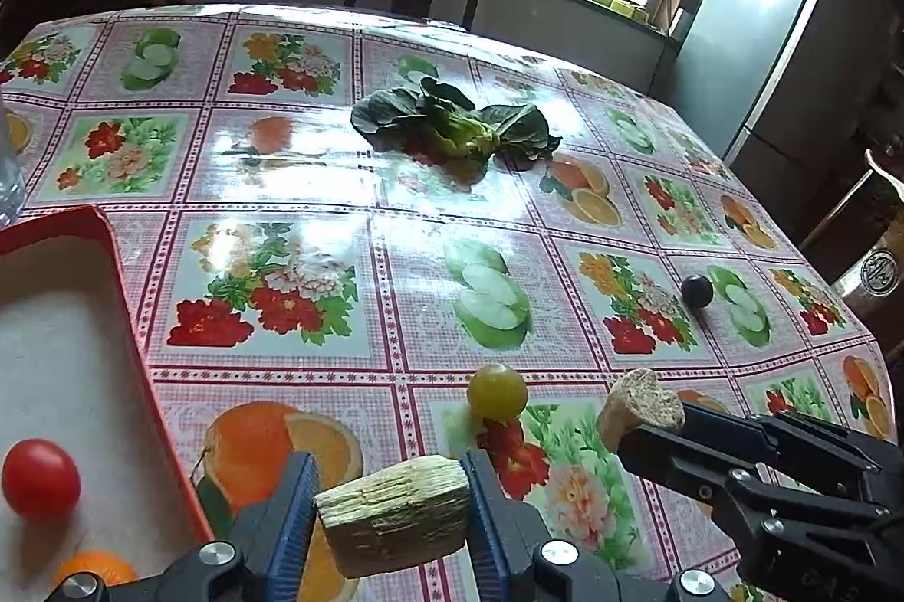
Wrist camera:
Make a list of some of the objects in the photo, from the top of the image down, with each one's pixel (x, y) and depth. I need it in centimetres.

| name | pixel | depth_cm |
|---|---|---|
| green leafy vegetable | [437, 116] | 34.5 |
| green grape | [497, 392] | 20.6 |
| red tomato | [40, 481] | 12.9 |

